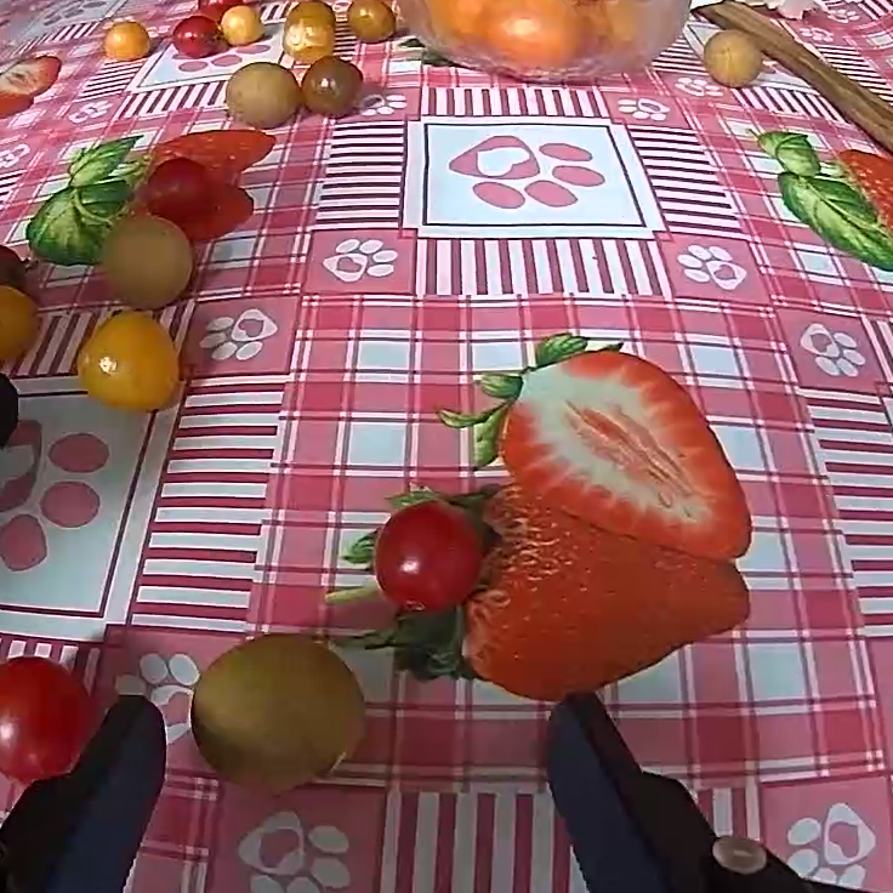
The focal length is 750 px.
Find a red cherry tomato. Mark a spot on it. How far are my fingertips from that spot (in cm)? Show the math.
Where the fingertips would meet: at (356, 726), depth ≈ 12.9 cm
Red cherry tomato: at (428, 553), depth ≈ 13.0 cm
Forward = object depth − fingertip depth = 13.0 − 12.9 = 0.1 cm
Right of the fingertips ≈ 1.3 cm
Down from the fingertips ≈ -3.1 cm
Total distance = √(forward² + right² + down²) = √(0.1² + 1.3² + (-3.1)²) = 3.4 cm
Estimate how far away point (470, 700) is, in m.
0.13
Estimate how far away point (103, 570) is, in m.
0.15
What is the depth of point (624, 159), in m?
0.21
